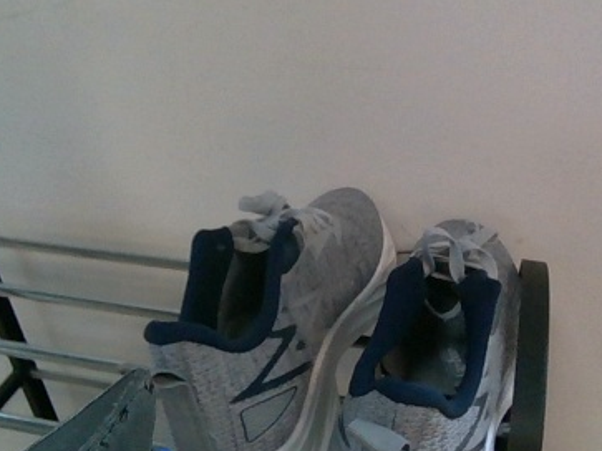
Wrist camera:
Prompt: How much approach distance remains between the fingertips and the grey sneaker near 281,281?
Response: 185 millimetres.

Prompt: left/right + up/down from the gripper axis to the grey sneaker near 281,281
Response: 53 millimetres to the left and 102 millimetres down.

